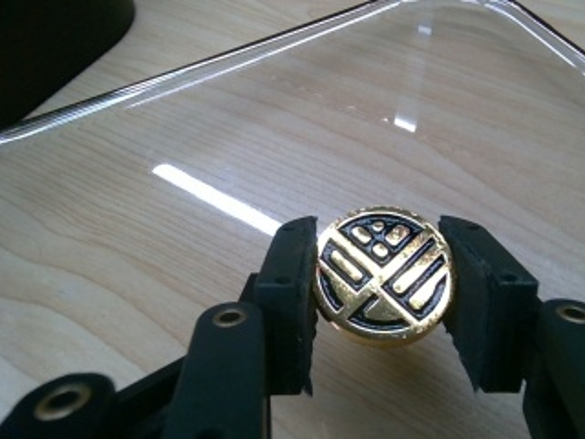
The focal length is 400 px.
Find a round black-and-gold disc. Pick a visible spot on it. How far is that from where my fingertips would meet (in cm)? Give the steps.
Where the fingertips would meet: at (374, 242), depth ~ 11.2 cm
Round black-and-gold disc: at (384, 269), depth ~ 8.5 cm
Forward = object depth - fingertip depth = 8.5 - 11.2 = -2.7 cm
Right of the fingertips ~ 0.0 cm
Down from the fingertips ~ 0.4 cm
Straight-line distance = sqrt(forward**2 + right**2 + down**2) = sqrt((-2.7)**2 + 0.0**2 + 0.4**2) = 2.7 cm
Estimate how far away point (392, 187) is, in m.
0.151
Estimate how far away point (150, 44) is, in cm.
20.7
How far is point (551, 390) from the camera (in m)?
0.064
